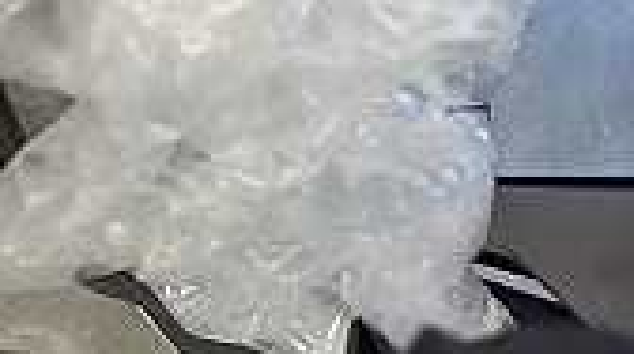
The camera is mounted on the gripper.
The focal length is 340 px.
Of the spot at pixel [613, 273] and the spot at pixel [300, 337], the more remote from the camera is the spot at pixel [613, 273].
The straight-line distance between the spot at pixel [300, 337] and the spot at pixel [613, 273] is 7.9 inches.
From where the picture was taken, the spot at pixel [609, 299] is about 8.5 inches away.
